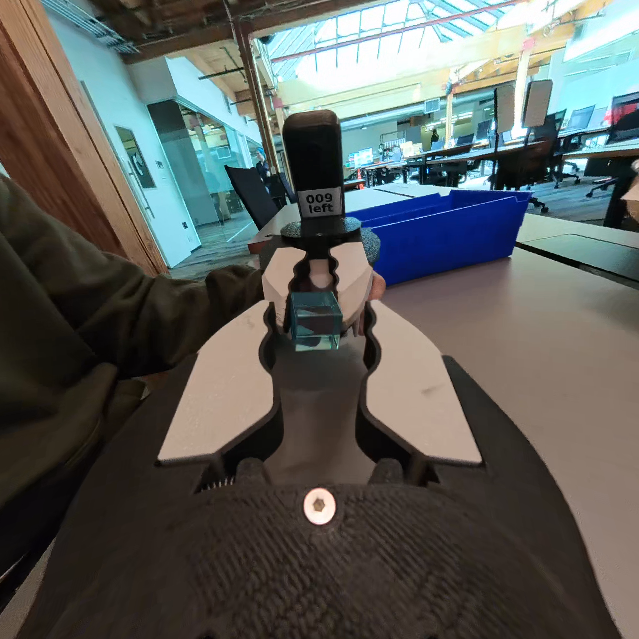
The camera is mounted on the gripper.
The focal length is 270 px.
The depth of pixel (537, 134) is 292 centimeters.
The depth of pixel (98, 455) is 25 centimeters.
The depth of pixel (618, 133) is 311 centimeters.
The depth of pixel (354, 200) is 127 centimeters.
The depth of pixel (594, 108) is 404 centimeters.
